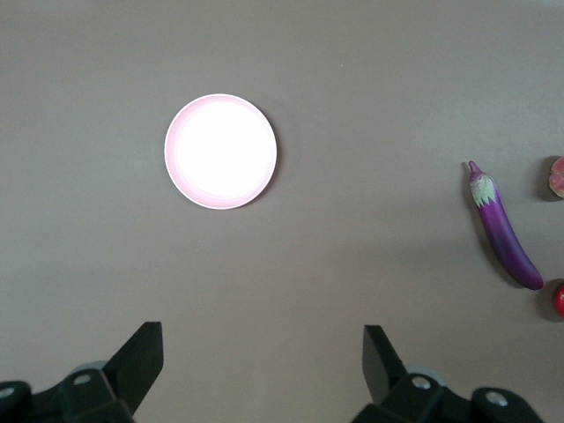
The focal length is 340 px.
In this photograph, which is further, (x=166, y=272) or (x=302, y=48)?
(x=166, y=272)

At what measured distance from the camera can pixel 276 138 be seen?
0.608 meters

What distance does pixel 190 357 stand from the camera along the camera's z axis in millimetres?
663

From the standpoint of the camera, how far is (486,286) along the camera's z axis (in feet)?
2.009

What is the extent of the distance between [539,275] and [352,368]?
365 mm

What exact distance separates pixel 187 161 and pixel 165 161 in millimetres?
38

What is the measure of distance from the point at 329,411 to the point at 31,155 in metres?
0.749

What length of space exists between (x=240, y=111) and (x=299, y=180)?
15.8cm

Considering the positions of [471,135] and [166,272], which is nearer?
[471,135]

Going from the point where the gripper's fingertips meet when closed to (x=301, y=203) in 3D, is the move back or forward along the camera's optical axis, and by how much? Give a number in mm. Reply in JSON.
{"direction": "forward", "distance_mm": 453}

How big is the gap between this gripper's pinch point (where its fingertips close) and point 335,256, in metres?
0.470

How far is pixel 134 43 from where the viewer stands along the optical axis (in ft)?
1.991

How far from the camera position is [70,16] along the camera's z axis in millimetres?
610

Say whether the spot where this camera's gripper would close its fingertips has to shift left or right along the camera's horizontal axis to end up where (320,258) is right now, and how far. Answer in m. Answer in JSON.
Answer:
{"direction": "right", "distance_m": 0.075}

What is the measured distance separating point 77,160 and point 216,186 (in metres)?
0.272

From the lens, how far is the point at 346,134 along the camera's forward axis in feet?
1.967

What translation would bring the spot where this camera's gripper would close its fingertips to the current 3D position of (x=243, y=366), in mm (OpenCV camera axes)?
(-69, 229, 493)

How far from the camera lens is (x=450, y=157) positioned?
593 mm

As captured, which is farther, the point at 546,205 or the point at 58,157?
the point at 58,157

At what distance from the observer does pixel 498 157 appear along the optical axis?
588 mm

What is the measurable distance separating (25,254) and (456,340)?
0.840 meters

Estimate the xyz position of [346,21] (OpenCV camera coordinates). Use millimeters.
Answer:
(106, -331, 580)

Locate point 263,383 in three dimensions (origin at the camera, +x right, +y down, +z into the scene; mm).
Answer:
(-42, 326, 658)

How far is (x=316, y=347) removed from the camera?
2.108ft

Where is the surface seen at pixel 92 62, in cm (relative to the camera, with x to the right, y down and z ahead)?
(-34.9, -27.8, 61.5)
